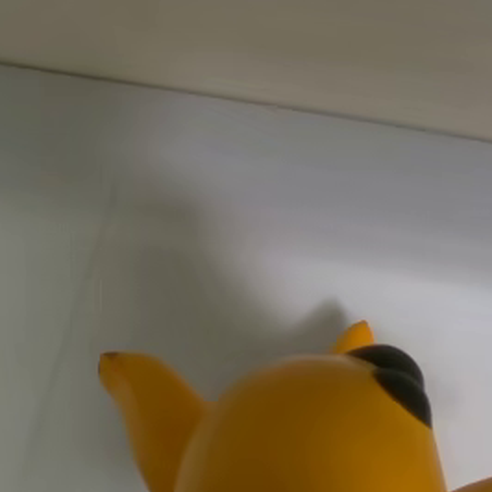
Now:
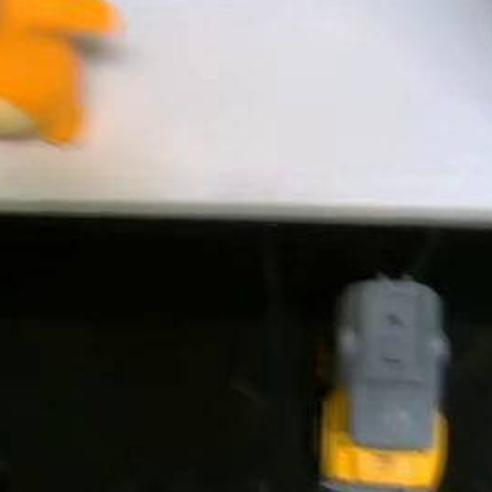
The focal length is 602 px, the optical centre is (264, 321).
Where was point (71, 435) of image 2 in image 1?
out of view
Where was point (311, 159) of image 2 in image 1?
out of view
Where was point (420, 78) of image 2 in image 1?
out of view
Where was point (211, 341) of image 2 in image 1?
out of view
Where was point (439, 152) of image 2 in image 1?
out of view
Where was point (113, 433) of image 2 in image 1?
out of view
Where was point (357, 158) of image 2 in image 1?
out of view
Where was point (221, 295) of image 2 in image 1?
out of view
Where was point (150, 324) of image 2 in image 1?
out of view
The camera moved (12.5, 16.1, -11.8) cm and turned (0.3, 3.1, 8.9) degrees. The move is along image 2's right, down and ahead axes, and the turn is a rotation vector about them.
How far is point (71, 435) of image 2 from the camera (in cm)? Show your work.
Same point in image 1: out of view, so can't triangulate
Depth by eye ≈ 33.5 cm
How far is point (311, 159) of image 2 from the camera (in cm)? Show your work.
Same point in image 1: out of view, so can't triangulate
Depth by eye ≈ 27.5 cm
